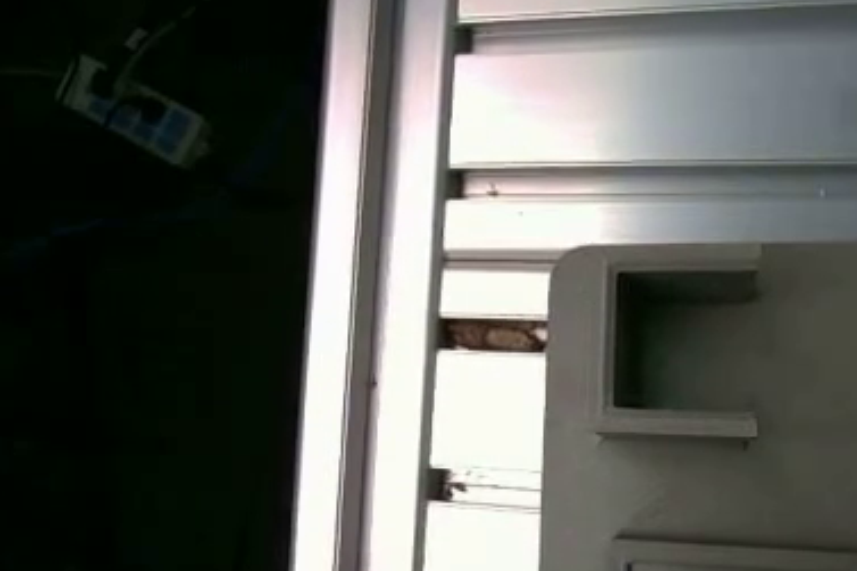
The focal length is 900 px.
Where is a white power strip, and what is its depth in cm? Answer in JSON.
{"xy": [173, 133], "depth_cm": 115.1}
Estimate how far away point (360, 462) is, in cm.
24.0
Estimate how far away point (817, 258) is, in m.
0.21
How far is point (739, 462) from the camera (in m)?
0.21
